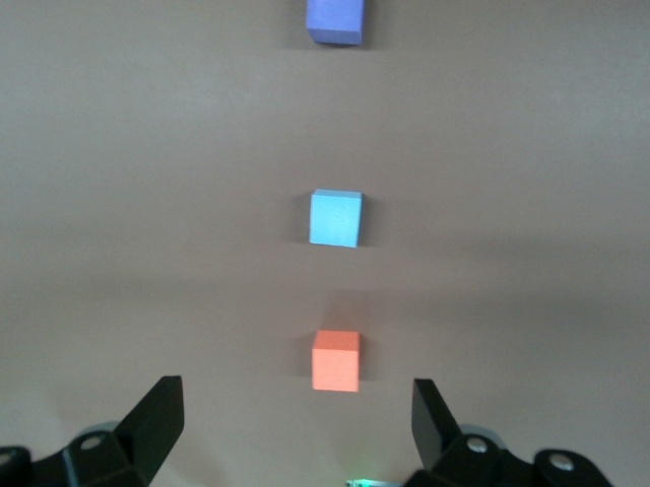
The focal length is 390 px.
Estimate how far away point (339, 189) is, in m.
0.53
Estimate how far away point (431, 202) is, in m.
0.52
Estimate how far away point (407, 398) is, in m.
0.60
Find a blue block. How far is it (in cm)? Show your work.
Location: (335, 215)
Endpoints: (333, 244), (337, 191)
Size in the image = sqrt((337 - 333)**2 + (244 - 191)**2) = 53 px
Physical size ~ 6.7 cm
Distance from the camera = focal length * physical size / size in the image = 390 * 6.7 / 53 = 49.3 cm
